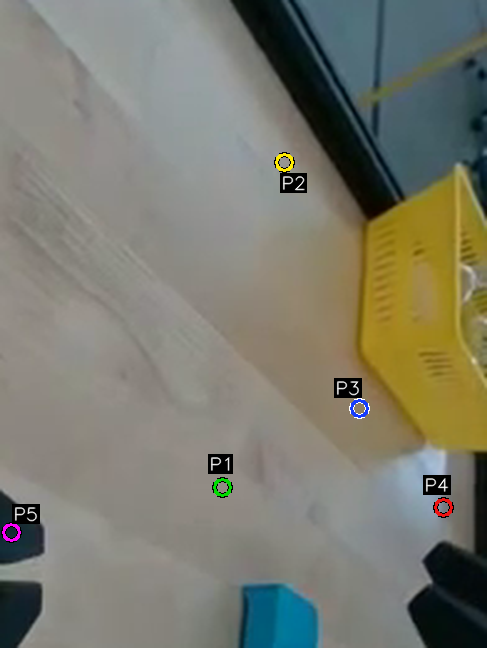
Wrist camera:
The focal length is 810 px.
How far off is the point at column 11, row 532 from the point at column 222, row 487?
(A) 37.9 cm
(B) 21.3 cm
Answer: (B)
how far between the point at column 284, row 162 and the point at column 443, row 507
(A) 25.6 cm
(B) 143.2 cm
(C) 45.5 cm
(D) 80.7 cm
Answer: (A)
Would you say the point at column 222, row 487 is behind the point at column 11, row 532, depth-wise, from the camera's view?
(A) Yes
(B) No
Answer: (A)
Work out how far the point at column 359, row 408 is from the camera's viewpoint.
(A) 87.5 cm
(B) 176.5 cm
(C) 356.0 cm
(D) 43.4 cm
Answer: (D)
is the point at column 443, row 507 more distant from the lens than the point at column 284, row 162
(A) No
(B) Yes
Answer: (B)
